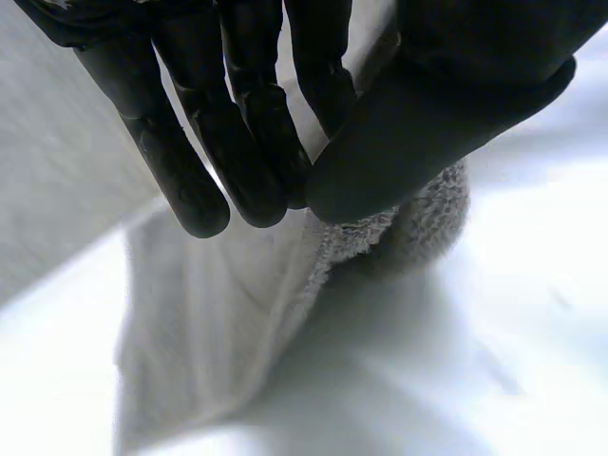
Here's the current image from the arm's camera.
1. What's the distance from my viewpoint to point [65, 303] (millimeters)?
~479 millimeters.
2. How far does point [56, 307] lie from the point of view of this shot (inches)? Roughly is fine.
~19 inches.
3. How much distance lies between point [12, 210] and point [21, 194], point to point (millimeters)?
~29 millimeters.
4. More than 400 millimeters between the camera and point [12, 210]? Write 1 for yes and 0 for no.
1
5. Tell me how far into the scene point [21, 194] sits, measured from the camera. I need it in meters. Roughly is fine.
~0.60 meters.
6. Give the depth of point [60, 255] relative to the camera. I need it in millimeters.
~644 millimeters.
